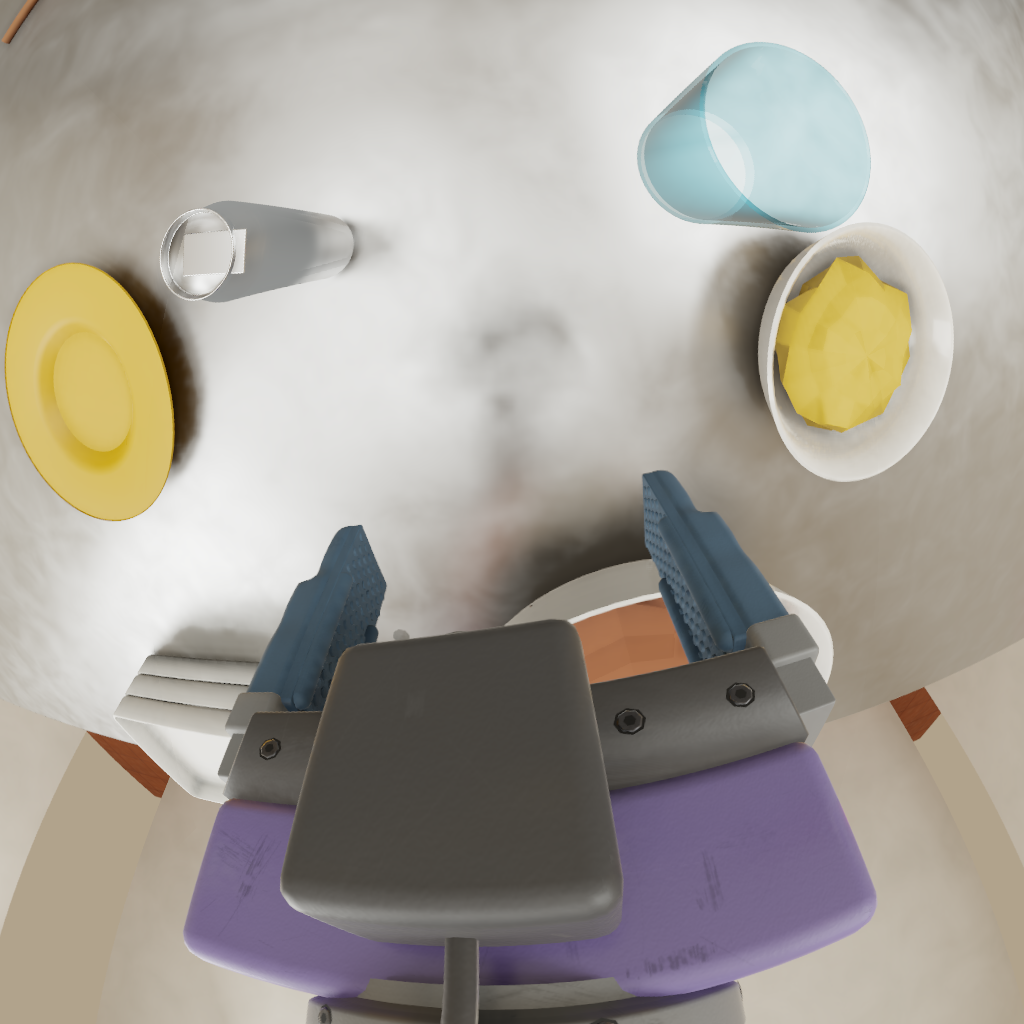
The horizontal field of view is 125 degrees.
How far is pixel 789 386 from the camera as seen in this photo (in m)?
0.232

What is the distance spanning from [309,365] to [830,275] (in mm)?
307

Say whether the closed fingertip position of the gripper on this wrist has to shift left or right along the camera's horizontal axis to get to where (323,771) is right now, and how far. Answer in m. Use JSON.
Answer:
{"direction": "left", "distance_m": 0.017}

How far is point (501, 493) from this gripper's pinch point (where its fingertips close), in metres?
0.143

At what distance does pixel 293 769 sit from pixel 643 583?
8.34 inches

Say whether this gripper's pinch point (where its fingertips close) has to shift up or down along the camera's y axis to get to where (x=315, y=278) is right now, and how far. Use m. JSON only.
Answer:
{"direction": "up", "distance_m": 0.117}

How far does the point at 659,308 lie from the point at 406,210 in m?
0.150

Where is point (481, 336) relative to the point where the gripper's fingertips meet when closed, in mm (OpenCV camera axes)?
(-15, -105, 89)

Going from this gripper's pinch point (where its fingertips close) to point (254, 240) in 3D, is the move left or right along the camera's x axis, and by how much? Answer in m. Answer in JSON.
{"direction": "left", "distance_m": 0.078}

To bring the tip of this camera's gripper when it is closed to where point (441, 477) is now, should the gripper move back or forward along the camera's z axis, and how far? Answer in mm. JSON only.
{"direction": "forward", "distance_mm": 134}

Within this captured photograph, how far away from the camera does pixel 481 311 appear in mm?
240

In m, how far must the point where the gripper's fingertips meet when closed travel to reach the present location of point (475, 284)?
0.151

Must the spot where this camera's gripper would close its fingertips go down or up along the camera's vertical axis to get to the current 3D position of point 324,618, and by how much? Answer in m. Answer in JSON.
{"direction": "down", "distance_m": 0.021}

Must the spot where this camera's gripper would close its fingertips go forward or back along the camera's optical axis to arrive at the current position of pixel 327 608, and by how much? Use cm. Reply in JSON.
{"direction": "back", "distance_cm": 4.1}

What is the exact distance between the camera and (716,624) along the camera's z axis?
3.49 inches

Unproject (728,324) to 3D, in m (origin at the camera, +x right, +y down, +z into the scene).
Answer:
(0.129, -0.112, 0.244)

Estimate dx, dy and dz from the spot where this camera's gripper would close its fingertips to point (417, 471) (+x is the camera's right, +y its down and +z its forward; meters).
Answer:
(-0.057, -0.033, 0.132)

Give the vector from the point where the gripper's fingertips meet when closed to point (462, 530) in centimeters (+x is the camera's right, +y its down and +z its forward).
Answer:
(-3.1, 0.5, 15.5)

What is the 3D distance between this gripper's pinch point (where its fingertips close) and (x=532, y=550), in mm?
168

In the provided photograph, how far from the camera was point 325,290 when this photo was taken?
0.228 meters
